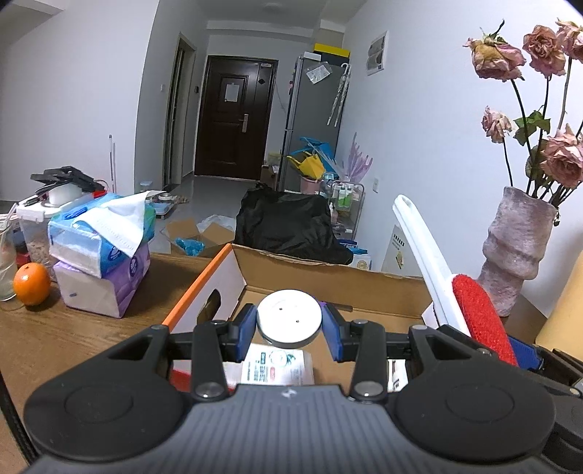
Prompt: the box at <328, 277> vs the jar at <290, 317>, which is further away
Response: box

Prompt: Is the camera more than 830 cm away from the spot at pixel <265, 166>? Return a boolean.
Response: false

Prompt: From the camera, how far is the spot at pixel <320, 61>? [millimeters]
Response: 2367

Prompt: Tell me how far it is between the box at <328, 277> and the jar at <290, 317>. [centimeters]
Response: 24.8

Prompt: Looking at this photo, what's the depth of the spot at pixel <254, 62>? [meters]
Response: 3.693

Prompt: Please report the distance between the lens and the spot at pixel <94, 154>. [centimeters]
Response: 204.6

